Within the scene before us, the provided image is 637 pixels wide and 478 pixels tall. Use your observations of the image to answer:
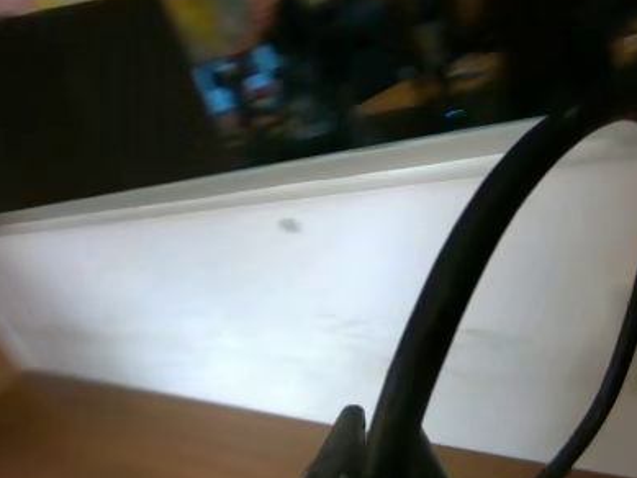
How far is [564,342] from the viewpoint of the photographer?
50.2 centimetres

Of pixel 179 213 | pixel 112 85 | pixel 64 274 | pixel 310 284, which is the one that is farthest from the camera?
pixel 112 85

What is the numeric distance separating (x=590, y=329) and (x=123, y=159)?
4.662 feet

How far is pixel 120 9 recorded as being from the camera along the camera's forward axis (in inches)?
64.26

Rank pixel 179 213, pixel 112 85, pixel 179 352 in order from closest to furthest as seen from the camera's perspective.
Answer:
pixel 179 213, pixel 179 352, pixel 112 85

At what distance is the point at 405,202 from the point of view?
0.526 m

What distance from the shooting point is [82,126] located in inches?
59.96

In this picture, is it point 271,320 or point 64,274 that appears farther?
point 64,274

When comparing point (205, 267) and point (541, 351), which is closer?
point (541, 351)

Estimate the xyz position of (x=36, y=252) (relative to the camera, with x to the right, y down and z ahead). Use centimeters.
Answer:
(-52.7, 2.6, 107.2)

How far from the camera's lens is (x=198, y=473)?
2.656 ft

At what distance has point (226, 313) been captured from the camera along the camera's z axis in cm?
81.5

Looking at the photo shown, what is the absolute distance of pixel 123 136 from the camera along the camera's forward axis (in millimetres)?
1607

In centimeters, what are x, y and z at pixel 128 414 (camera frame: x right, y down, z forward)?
(-34.8, 32.7, 103.1)

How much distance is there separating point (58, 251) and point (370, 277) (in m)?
0.669

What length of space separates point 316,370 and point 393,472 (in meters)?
0.709

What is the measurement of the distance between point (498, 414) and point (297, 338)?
28.8 cm

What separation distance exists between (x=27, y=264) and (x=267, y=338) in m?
0.610

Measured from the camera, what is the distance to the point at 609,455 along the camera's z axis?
1.776ft

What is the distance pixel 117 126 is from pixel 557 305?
142.3 cm

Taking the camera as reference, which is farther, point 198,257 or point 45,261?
point 45,261

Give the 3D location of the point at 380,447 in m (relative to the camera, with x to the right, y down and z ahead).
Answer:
(0.009, 0.029, 0.074)

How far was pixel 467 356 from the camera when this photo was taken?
1.915 feet
